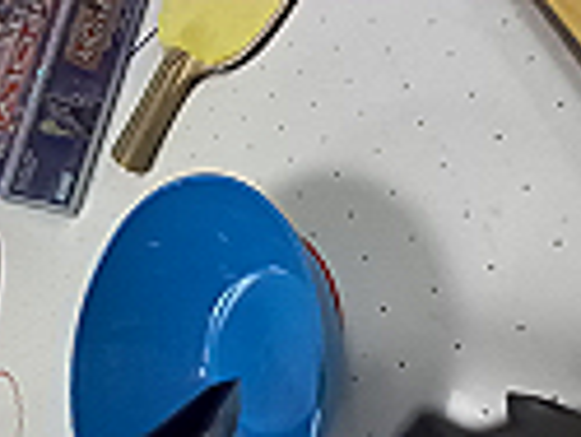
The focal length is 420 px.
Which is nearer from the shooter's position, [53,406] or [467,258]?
[467,258]

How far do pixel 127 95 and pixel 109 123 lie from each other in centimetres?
3.5

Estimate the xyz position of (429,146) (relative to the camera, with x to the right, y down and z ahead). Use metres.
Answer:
(0.063, -0.032, 0.185)

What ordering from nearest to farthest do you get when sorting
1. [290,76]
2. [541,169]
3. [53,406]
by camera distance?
[541,169]
[290,76]
[53,406]

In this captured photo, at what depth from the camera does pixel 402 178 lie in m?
0.192

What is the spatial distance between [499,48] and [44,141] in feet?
1.184

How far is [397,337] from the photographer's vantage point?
0.180 m

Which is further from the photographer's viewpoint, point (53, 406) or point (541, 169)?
point (53, 406)

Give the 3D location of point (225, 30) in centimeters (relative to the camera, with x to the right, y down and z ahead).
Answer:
(-4.3, -12.7, 28.4)

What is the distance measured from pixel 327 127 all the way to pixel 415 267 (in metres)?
0.091

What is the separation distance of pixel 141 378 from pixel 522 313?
0.191 m

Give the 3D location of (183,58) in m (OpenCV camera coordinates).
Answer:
(-0.076, -0.116, 0.306)

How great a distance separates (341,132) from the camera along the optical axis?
0.219m

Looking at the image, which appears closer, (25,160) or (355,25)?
(355,25)

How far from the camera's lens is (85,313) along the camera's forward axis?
0.740 feet

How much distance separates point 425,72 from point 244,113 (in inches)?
4.86

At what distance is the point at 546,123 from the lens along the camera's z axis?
0.511ft

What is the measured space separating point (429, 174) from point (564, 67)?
0.064 m

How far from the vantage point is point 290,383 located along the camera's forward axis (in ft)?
0.677

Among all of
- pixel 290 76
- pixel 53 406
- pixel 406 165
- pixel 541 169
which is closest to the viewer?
pixel 541 169

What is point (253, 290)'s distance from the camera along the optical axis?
23.3cm

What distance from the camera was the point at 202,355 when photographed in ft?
0.798

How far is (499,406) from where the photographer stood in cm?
15.0
